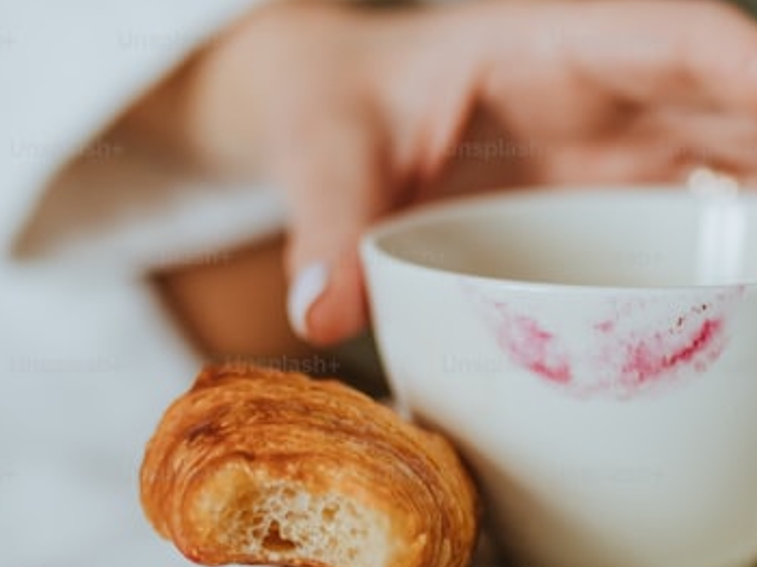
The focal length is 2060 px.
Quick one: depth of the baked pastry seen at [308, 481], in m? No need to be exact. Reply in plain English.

Measured from the camera, the baked pastry seen at [308, 481] is 0.33 meters away.

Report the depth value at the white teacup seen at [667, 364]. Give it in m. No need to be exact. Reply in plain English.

The depth of the white teacup seen at [667, 364] is 0.36 meters.

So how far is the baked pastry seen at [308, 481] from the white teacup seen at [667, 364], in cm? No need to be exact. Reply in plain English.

The straight-line distance between the baked pastry seen at [308, 481] and the white teacup seen at [667, 364] is 7 centimeters.

